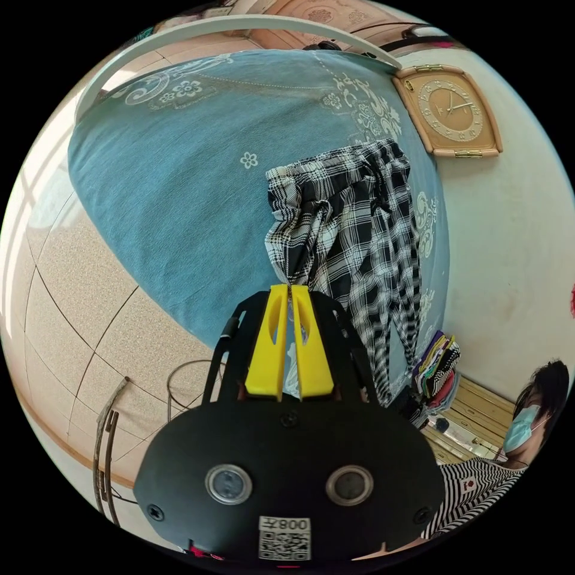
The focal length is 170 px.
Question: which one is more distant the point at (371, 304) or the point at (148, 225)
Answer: The point at (371, 304).

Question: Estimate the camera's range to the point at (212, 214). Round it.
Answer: 20 cm.

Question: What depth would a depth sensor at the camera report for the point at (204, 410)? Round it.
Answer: 5 cm.

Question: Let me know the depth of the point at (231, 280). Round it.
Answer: 24 cm.

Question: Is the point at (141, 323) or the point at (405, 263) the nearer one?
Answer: The point at (405, 263).

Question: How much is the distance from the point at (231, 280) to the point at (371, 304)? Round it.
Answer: 36 cm.

